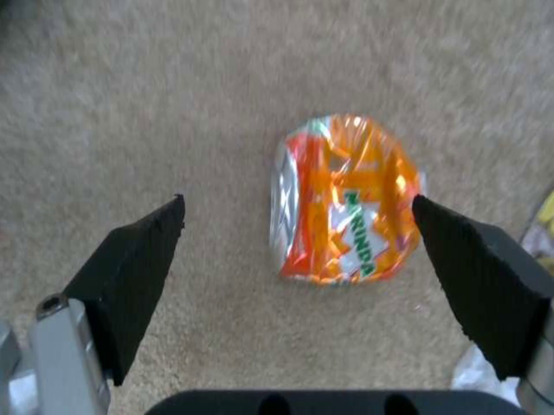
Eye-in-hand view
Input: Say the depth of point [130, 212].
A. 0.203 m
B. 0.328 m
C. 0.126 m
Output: A
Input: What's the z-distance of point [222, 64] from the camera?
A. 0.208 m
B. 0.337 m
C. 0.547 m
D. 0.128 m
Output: A
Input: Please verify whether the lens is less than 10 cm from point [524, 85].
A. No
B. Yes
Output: A
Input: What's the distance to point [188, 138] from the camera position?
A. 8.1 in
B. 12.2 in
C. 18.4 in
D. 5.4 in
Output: A
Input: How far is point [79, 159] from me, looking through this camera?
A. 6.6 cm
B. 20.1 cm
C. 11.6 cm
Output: B
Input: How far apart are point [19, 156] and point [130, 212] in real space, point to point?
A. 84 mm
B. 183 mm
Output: A
